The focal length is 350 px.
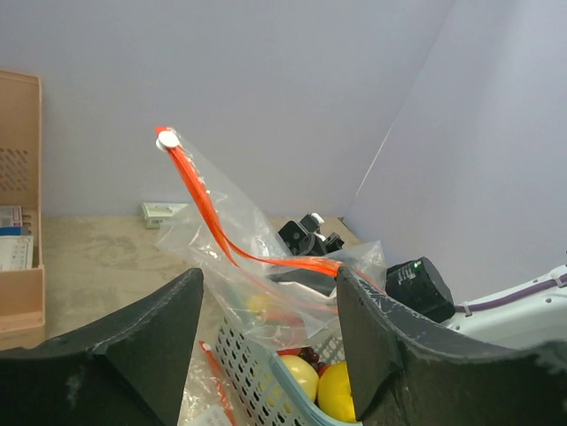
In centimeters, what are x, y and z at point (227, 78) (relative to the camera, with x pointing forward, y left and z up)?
(71.9, 12.7, 28.7)

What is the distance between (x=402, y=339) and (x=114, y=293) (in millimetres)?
625

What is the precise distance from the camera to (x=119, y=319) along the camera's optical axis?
0.288 ft

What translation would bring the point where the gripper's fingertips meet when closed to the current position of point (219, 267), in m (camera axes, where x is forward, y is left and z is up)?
(0.133, 0.048, -0.017)

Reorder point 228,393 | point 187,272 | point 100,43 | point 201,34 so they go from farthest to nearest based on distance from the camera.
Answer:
point 201,34
point 100,43
point 228,393
point 187,272

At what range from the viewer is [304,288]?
28.9cm

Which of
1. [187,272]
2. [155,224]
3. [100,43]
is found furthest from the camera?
[155,224]

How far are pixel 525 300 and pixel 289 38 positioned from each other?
64.9 cm

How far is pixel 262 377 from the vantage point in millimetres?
430

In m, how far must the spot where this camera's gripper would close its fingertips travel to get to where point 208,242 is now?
0.15

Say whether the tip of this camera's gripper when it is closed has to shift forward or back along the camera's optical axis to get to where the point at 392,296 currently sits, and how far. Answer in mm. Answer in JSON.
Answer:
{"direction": "forward", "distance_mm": 236}

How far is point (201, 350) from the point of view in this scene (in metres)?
0.56

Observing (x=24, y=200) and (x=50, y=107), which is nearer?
(x=50, y=107)

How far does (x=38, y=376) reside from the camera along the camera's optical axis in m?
0.05

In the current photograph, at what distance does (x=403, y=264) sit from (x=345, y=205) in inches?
30.41

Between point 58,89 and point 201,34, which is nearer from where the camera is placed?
point 58,89

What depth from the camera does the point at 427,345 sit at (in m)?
0.07

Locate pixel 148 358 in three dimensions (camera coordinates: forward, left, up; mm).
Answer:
(88, 36, -37)

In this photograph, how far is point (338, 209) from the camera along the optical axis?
1159mm

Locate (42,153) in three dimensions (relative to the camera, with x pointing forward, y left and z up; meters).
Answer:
(0.627, 0.451, 0.116)

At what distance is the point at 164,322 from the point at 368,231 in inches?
41.40

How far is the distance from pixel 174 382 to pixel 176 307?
2.3 cm

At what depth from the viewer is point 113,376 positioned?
0.07 metres

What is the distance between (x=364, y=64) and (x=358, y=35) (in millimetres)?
78

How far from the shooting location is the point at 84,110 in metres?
0.62

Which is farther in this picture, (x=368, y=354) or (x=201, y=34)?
(x=201, y=34)

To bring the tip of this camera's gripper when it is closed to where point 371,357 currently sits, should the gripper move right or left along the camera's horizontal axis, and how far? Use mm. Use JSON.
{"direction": "right", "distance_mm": 31}
